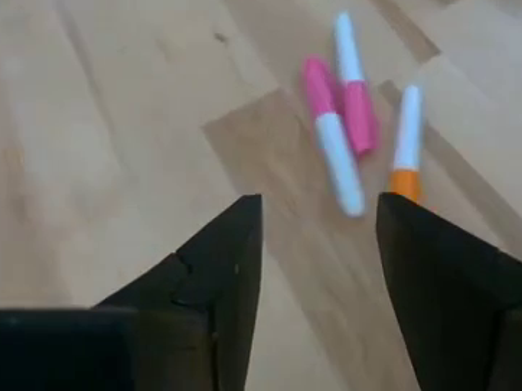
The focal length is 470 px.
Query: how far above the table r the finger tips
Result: ~3.9 inches
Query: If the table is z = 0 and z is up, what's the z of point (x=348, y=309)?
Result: ~0.0 inches
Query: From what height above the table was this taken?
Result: ~8.1 inches
